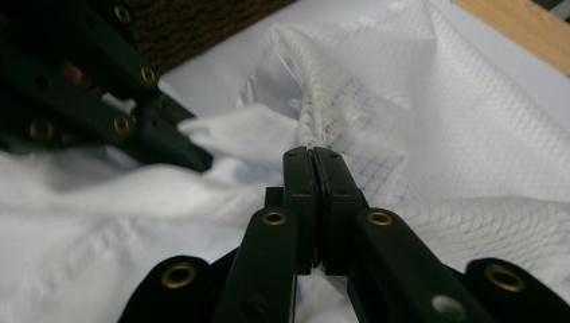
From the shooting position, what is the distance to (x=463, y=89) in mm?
261

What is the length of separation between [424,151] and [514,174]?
0.234 ft

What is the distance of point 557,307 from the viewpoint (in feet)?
0.165

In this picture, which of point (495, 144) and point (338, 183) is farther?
point (495, 144)

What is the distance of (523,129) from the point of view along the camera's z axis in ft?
0.779

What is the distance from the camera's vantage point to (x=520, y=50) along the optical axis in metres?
0.279

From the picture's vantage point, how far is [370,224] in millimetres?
69

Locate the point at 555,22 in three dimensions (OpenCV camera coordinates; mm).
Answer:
(280, -143, 301)

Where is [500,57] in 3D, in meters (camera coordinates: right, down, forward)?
(0.206, -0.099, 0.276)

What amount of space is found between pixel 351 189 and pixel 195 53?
0.247 meters

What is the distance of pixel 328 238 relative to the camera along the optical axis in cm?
7.9

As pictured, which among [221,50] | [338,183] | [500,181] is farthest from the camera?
[221,50]

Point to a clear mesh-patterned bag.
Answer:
(432, 113)

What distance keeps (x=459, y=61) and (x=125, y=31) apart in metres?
0.275

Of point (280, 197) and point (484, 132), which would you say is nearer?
point (280, 197)

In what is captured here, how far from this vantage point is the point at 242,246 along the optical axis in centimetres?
6.2

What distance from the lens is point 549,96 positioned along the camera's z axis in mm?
260

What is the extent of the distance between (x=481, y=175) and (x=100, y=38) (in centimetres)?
26.3
